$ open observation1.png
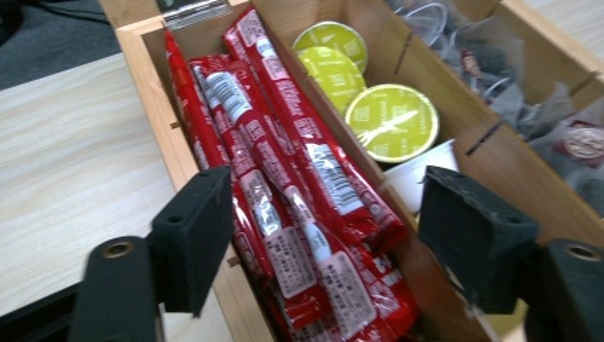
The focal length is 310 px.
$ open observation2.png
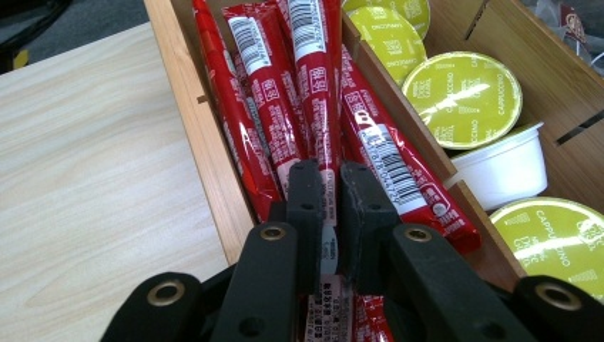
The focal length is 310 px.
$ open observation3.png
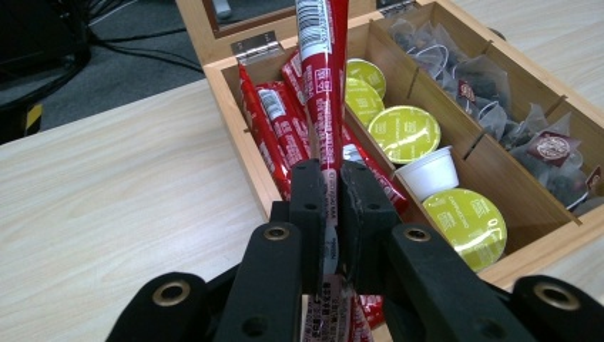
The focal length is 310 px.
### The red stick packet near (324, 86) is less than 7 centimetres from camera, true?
no

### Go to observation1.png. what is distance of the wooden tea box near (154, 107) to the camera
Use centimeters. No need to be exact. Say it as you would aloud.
fifteen centimetres

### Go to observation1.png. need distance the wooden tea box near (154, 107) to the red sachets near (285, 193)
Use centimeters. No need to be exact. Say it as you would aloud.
eight centimetres

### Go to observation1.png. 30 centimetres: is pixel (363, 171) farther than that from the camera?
no

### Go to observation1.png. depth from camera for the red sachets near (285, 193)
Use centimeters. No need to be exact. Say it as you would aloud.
twelve centimetres

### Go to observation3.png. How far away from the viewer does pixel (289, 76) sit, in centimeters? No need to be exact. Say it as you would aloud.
twenty-four centimetres

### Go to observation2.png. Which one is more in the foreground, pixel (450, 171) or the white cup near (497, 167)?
pixel (450, 171)

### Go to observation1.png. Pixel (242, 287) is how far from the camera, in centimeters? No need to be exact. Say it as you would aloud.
eleven centimetres

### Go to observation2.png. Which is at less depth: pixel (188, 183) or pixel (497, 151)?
pixel (497, 151)

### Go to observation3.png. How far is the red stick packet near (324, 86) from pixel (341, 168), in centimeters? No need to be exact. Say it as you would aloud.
three centimetres

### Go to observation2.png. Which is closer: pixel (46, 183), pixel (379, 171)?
pixel (379, 171)

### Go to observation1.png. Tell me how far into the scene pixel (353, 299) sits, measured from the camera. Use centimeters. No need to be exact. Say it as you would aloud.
ten centimetres

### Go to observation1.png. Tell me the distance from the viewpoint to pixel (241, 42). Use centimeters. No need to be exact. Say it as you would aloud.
seventeen centimetres

